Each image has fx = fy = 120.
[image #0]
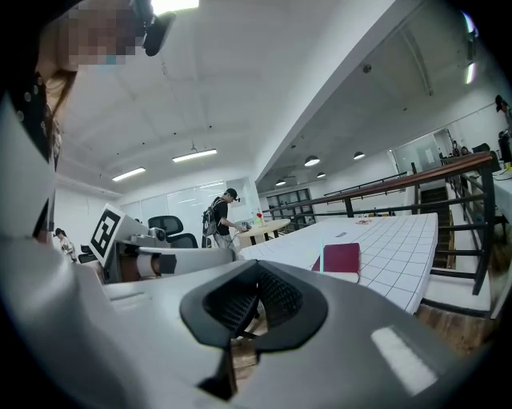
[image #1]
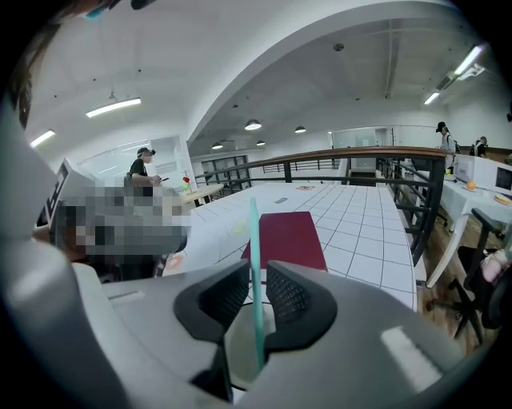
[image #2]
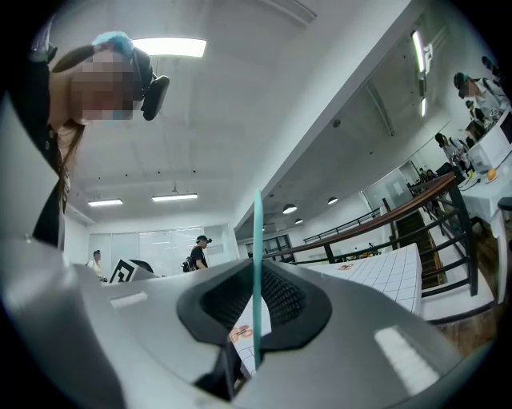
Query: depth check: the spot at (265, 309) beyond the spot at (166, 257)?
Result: no
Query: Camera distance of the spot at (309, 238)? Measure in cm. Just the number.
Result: 627
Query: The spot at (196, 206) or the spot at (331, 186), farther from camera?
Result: spot at (331, 186)
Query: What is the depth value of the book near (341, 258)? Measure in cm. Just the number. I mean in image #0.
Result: 37
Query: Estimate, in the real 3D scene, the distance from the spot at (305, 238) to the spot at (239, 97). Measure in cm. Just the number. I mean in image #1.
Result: 445
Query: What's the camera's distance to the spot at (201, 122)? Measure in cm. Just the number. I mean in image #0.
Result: 274
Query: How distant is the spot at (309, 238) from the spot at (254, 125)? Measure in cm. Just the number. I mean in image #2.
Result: 615
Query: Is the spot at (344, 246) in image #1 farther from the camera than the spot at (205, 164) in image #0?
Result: no
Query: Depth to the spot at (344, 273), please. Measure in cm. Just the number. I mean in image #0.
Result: 29
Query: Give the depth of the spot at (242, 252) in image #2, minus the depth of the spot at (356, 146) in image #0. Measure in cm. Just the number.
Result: 178
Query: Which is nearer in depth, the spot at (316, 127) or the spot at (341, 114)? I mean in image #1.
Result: spot at (341, 114)
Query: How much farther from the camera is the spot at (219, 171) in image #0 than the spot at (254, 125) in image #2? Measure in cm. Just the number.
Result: 167
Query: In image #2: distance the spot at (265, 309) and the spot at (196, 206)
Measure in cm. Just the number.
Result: 410
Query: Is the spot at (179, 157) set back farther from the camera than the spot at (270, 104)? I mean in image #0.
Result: yes
